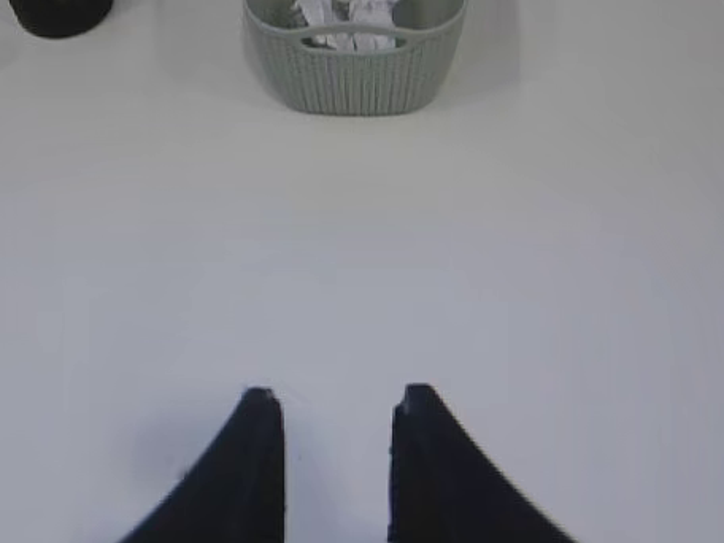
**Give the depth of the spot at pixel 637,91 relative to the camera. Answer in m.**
0.580

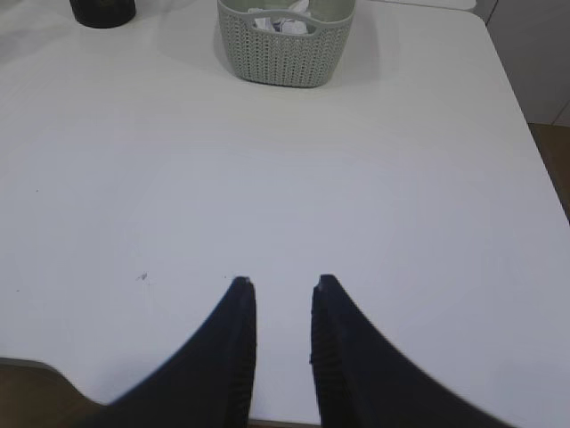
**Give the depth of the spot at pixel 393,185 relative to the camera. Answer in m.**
0.437

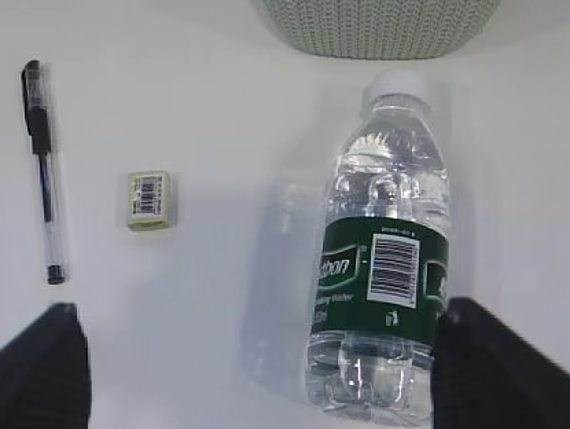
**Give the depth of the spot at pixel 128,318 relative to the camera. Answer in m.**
0.358

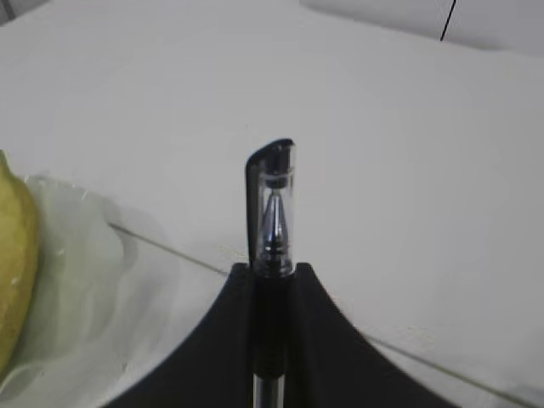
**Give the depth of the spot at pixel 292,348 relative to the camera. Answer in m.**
0.097

